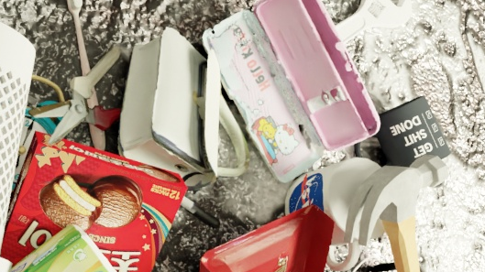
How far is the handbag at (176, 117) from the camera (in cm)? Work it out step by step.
Endpoints: (185, 38), (185, 183)
Real size ≈ 15.5 cm
Size in the image = 183 - 38 = 145 px
Focal length ≈ 840 px
Distance = focal length * real size / size in the image = 840 * 15.5 / 145 = 89.8 cm
